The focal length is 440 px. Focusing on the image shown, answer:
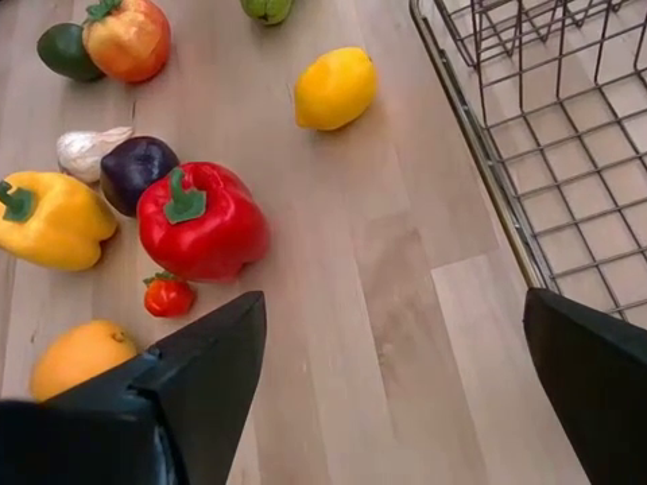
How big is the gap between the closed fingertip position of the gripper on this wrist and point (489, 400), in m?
0.183

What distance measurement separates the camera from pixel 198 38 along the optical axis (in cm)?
45.4

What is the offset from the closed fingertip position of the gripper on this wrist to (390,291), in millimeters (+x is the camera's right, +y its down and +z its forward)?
(29, 15, 188)

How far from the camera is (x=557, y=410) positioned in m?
0.090

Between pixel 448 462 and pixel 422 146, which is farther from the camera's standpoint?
pixel 422 146

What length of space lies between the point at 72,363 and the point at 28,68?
421 mm

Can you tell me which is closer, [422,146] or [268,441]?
[268,441]

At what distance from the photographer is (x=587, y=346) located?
0.257 ft

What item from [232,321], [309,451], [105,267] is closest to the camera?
[232,321]

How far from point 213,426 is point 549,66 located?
0.334 m

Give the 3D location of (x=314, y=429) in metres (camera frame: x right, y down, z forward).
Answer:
(-0.005, 0.121, 0.285)

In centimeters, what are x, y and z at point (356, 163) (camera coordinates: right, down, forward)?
(2.6, -6.1, 33.8)

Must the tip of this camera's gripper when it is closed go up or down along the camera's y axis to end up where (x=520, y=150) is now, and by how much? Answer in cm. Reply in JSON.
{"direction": "up", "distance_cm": 8.3}

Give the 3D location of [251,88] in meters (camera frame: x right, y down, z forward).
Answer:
(-0.065, -0.141, 0.404)

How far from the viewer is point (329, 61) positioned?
319 mm

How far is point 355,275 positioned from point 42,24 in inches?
21.52

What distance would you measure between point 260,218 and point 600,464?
25.5cm

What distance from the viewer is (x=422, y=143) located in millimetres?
323

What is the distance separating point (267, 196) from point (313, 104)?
3.25 inches

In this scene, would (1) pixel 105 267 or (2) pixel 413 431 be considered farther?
(1) pixel 105 267

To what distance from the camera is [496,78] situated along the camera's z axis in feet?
1.045

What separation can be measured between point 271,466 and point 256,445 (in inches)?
0.68

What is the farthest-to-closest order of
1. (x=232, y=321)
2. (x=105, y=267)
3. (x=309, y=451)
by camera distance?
(x=105, y=267) > (x=309, y=451) > (x=232, y=321)

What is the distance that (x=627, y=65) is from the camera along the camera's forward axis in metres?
0.287

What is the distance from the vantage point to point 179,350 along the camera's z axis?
7.5 centimetres

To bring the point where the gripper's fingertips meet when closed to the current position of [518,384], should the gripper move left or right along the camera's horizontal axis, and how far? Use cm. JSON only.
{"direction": "right", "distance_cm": 9.8}

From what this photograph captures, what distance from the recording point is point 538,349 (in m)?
0.096
